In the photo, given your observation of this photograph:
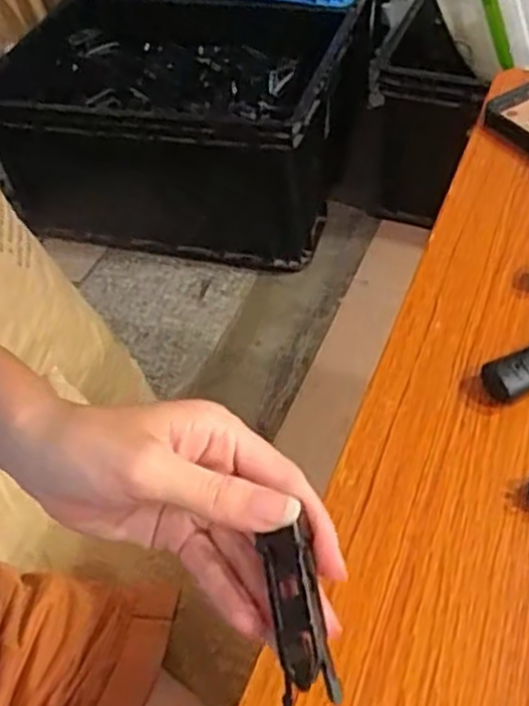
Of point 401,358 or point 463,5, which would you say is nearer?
point 401,358

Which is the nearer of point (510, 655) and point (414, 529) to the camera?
point (510, 655)

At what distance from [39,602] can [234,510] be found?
0.296 meters

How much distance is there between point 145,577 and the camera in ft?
2.087

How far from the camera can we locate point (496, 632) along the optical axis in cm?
31.1

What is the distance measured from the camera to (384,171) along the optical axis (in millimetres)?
1742

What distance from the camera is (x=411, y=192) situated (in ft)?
5.673

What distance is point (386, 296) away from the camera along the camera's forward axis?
1265mm

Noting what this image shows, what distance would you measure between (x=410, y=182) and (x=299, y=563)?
1564 mm

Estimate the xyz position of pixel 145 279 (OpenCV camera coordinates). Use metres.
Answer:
(-0.226, -0.142, 1.405)

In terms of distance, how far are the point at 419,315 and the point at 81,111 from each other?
0.981m

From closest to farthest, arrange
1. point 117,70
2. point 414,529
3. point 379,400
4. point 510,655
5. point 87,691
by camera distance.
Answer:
point 510,655, point 414,529, point 379,400, point 87,691, point 117,70

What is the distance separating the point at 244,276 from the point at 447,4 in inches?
23.08

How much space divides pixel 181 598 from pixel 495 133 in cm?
43.6

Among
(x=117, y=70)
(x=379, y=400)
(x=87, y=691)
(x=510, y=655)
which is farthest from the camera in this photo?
(x=117, y=70)

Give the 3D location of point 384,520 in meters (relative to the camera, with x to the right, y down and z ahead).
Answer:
(0.054, 0.073, 0.343)

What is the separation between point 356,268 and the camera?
1323 millimetres

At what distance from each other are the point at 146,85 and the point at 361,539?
1276mm

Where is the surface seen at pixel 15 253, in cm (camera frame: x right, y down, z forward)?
(-29.3, -11.9, 87.2)

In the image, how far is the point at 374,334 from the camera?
48.96 inches

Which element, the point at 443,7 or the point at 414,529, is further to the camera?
the point at 443,7

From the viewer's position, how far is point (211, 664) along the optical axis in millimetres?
596

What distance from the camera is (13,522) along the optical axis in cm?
68.6
